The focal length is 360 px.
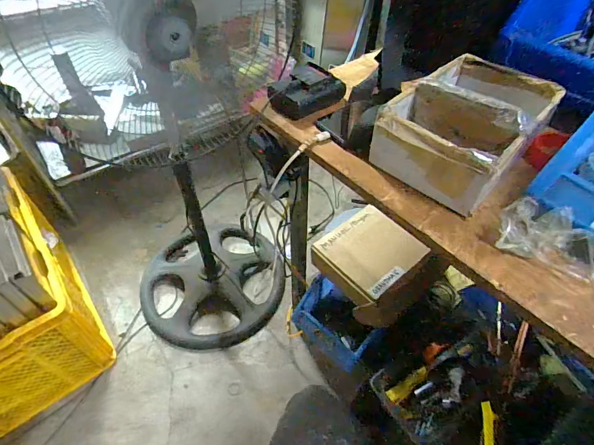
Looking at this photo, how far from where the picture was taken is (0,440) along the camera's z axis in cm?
100.8

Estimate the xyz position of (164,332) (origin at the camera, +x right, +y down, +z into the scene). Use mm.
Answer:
(-433, 358, 1213)

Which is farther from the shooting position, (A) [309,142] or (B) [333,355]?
(B) [333,355]

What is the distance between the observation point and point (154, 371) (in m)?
1.133

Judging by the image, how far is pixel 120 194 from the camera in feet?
5.081

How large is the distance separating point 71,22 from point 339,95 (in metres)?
1.512

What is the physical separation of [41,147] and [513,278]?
1583 millimetres

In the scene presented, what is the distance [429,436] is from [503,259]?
579 mm

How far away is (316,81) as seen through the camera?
1.727ft

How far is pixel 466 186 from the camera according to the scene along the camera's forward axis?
388 mm

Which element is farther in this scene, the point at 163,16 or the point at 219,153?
the point at 219,153

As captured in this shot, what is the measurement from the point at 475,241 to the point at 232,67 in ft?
4.931

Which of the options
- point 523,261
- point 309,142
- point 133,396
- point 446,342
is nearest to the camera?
point 523,261

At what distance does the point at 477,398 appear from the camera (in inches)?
30.06

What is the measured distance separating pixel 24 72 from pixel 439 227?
177.7 centimetres

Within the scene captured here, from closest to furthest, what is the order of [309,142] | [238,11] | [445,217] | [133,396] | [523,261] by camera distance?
[523,261], [445,217], [309,142], [133,396], [238,11]

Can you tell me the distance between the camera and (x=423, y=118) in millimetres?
473

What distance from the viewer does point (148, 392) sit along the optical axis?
1107 millimetres

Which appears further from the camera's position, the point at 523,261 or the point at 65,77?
the point at 65,77

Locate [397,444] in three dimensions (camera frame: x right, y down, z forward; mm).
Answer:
(220, 480, 793)

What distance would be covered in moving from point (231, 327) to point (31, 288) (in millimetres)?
574

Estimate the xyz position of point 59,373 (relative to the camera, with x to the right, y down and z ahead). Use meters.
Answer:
(-0.639, 0.407, 1.013)

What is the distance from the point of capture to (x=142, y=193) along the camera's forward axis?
5.165 ft
